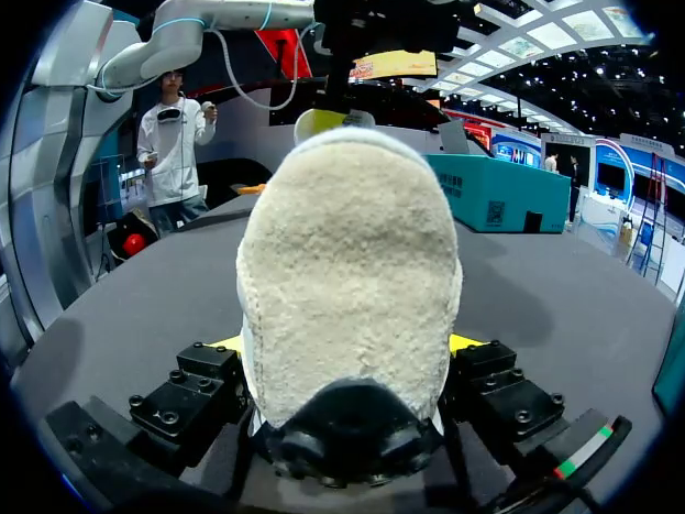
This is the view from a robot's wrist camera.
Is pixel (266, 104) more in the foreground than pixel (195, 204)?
no
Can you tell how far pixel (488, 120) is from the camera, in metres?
roughly 4.00 m
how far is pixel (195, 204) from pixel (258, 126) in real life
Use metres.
roughly 1.50 m
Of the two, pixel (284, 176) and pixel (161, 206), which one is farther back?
pixel (161, 206)
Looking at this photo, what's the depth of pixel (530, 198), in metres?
roughly 0.35 m
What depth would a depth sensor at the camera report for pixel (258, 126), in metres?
roughly 2.22 m
